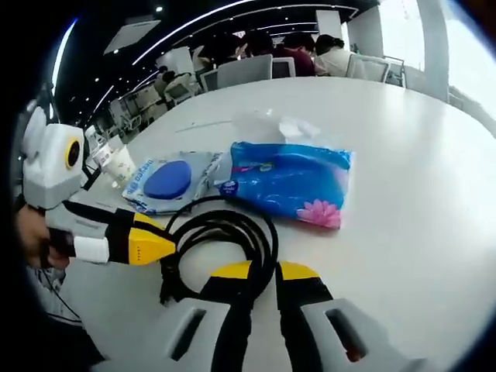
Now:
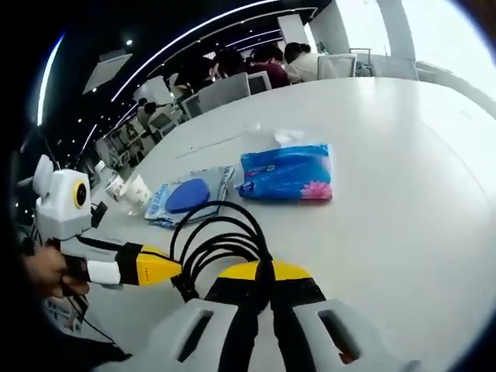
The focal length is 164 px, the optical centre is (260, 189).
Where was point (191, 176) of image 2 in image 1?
[177, 156]
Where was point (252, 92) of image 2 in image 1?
[273, 76]
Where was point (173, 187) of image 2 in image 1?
[157, 166]
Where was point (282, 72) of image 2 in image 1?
[310, 62]
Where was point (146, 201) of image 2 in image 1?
[127, 177]
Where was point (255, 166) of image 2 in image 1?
[247, 160]
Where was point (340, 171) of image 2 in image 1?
[357, 191]
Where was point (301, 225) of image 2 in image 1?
[288, 258]
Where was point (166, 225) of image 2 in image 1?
[139, 210]
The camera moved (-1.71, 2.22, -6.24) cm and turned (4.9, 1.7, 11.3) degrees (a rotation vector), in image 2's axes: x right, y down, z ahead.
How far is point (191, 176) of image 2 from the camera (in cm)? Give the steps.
In image 1: (177, 156)
Lens distortion: too large to triangulate
Depth ≈ 35.1 cm
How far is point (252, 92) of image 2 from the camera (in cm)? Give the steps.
In image 1: (273, 76)
Lens distortion: too large to triangulate
Depth ≈ 104.7 cm
